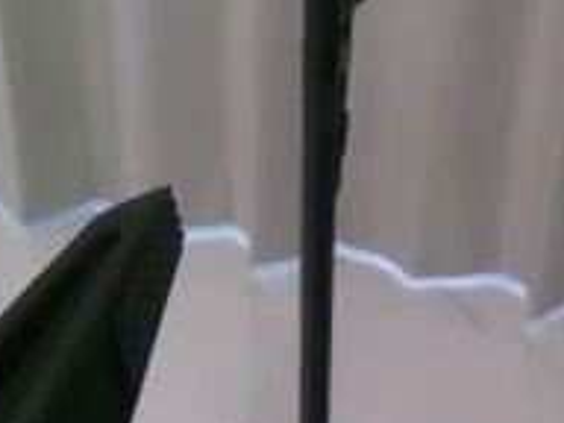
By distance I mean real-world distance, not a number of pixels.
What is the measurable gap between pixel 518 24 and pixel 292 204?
16.32 inches

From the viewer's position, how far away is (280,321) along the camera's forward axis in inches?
51.48

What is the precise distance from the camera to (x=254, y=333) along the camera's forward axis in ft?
4.24

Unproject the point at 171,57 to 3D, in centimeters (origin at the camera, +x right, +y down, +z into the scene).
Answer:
(-14.4, -21.5, 139.1)

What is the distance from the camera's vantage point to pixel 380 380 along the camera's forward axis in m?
1.20

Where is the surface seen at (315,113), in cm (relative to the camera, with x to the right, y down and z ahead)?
(2.6, -6.5, 64.5)

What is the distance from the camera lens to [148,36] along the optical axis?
1.38m

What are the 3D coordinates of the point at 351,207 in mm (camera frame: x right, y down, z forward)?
(109, -5, 1423)

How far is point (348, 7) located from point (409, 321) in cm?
74.9

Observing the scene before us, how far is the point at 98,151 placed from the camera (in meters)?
1.51

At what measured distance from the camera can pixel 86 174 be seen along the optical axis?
5.005ft

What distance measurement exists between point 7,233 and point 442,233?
640 mm

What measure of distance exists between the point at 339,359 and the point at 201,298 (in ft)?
0.77

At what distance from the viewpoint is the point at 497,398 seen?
116.9cm

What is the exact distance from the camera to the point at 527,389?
118.5 centimetres

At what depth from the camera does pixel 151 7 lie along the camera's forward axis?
4.468 ft
